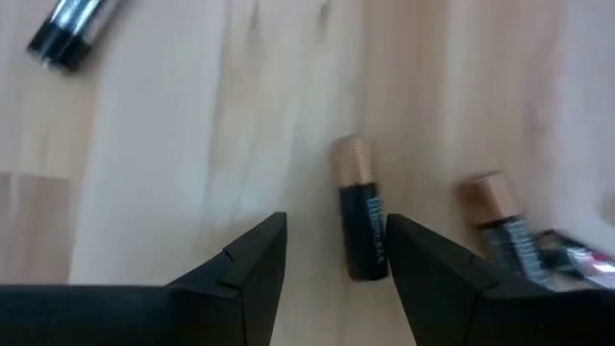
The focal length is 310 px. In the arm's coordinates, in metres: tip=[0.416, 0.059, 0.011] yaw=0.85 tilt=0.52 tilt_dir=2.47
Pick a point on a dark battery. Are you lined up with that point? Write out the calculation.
Dark battery: pixel (363, 223)
Spot straight below the gripper: (339, 230)
Offset right in the picture ~ 0.008 m
Offset up in the picture ~ 0.002 m
Picture right, in the arm's axes = (cos(yaw), sin(yaw)) = (cos(0.85), sin(0.85)) = (0.660, 0.751)
Picture up, in the arm's axes = (-sin(yaw), cos(yaw)) = (-0.751, 0.660)
Move = offset right * picture right + offset up * picture up = 0.008 * (0.660, 0.751) + 0.002 * (-0.751, 0.660) = (0.004, 0.007) m
Target = tip + move = (0.416, 0.059) + (0.004, 0.007) = (0.420, 0.066) m
Distance to move = sqrt(0.004**2 + 0.007**2) = 0.008 m
Lined up (within 0.02 m)? 0.008 < 0.02, so yes
